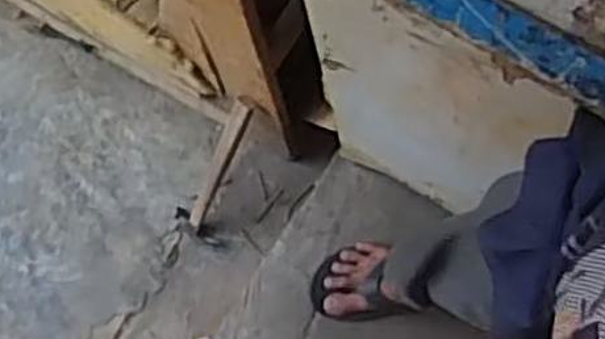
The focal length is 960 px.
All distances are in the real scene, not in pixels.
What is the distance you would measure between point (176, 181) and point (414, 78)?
0.736m

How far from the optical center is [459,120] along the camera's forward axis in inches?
40.51

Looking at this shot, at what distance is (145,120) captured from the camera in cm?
167.9

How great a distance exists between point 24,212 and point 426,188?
2.306ft

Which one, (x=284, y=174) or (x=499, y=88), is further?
(x=284, y=174)

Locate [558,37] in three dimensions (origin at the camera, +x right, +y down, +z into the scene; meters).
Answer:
(0.219, -0.113, 0.821)

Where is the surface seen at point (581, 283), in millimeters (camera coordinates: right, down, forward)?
(153, 62, 527)

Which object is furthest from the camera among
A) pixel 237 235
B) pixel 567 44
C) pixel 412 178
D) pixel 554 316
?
pixel 237 235

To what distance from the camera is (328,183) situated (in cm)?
148.4

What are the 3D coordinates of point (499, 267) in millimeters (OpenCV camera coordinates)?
(139, 69, 684)

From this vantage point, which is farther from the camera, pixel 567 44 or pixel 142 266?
pixel 142 266

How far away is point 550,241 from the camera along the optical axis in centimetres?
63.9

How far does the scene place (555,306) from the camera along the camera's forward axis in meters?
0.582

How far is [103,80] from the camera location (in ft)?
5.566

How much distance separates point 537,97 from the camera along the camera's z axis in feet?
2.739

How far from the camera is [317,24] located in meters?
1.025

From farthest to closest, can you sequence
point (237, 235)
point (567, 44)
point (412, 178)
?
1. point (237, 235)
2. point (412, 178)
3. point (567, 44)

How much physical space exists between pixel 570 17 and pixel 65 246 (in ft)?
3.451

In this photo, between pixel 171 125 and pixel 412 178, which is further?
pixel 171 125

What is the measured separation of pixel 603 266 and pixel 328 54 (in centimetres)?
63.7

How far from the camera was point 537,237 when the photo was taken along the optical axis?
2.129 feet

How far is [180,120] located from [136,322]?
0.350 meters

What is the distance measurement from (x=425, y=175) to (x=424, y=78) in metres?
0.378
